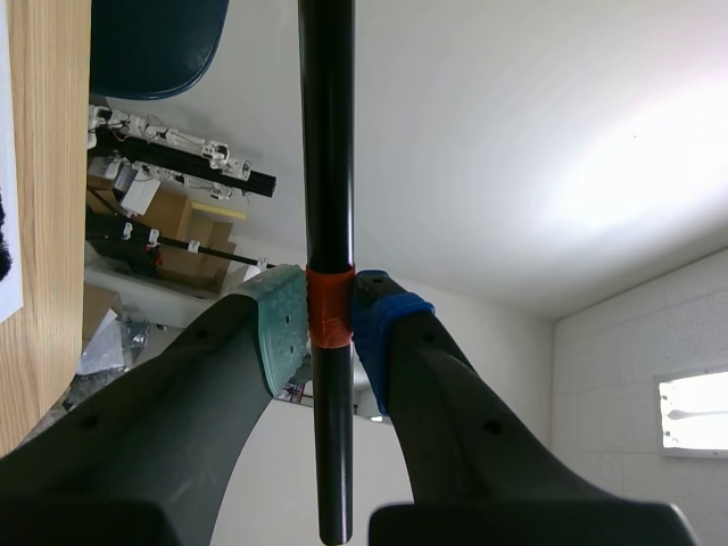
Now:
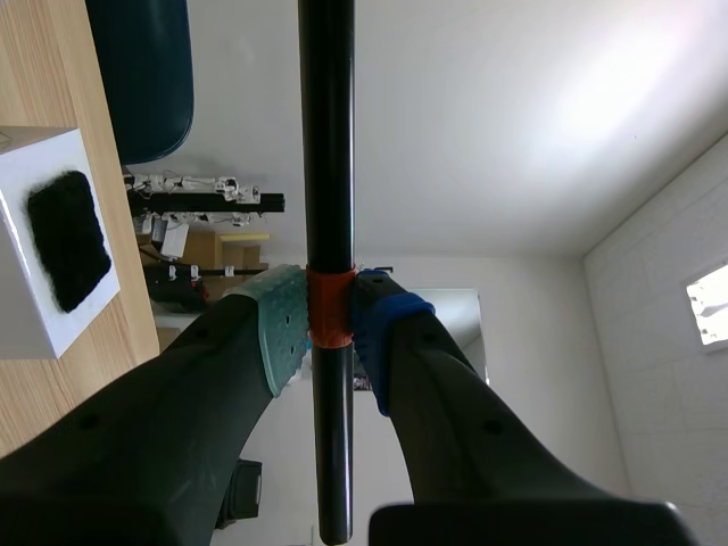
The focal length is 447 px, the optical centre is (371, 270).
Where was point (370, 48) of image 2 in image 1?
[421, 48]
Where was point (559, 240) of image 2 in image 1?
[539, 299]
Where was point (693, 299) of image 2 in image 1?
[663, 398]
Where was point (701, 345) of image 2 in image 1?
[660, 446]
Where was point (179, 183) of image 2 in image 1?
[162, 134]
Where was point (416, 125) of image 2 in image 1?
[441, 146]
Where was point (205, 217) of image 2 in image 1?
[181, 179]
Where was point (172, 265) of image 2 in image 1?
[129, 222]
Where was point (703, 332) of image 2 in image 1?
[666, 434]
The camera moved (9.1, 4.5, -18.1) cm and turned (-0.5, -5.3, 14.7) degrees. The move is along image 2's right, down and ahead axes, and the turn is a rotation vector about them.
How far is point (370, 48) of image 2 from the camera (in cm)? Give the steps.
In image 1: (421, 48)
Lens distortion: small
With the camera's turn undone = (421, 48) rotated by (0.5, 5.3, -14.7) degrees = (404, 30)
Shift in x = 404 − 370 = 34 px
Pixels from centre = 404 − 371 = 33 px
Depth = (focal length × move right − pixels from centre × move ahead) ÷ shift = (447 × 9.1 − 33 × (-18.1)) ÷ 34 = (4067.7 − (-597.3)) ÷ 34 = 4665 ÷ 34 = 137.2 cm
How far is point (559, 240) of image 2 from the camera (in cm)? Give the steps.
In image 1: (539, 299)
Lens distortion: small
With the camera's turn undone = (539, 299) rotated by (0.5, 5.3, -14.7) degrees = (589, 245)
Shift in x = 589 − 559 = 30 px
Pixels from centre = 589 − 371 = 218 px
Depth = (focal length × move right − pixels from centre × move ahead) ÷ shift = (447 × 9.1 − 218 × (-18.1)) ÷ 30 = (4067.7 − (-3945.8)) ÷ 30 = 8013.5 ÷ 30 = 267.1 cm
